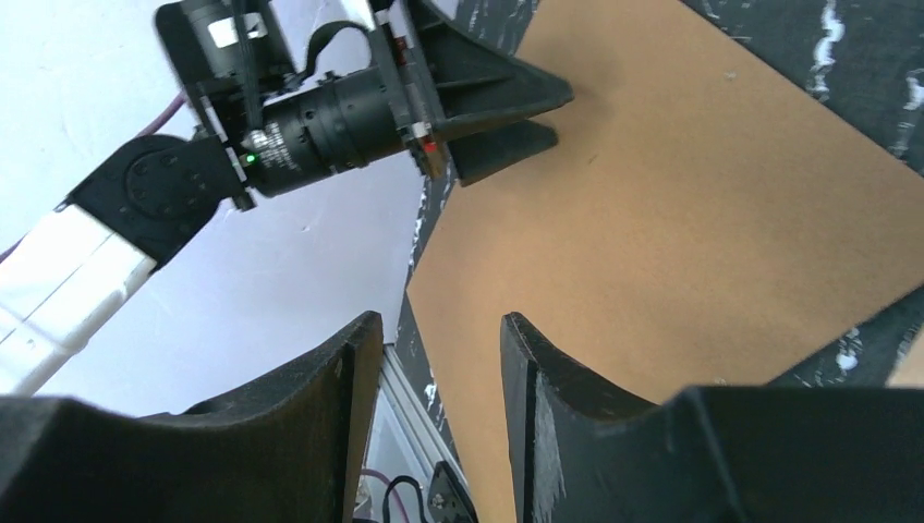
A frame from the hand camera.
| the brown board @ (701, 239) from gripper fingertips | 0.167 metres. |
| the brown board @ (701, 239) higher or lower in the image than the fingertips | Higher. |
